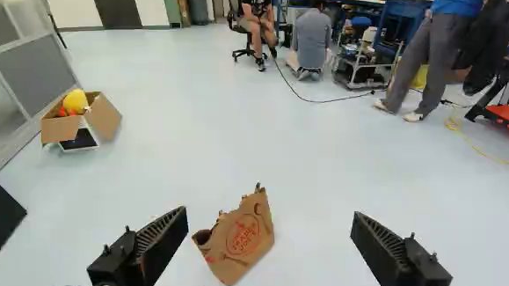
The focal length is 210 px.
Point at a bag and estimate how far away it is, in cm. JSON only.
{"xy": [240, 238], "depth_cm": 86.5}
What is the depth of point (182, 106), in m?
2.157
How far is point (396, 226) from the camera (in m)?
1.143
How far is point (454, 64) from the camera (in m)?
1.610
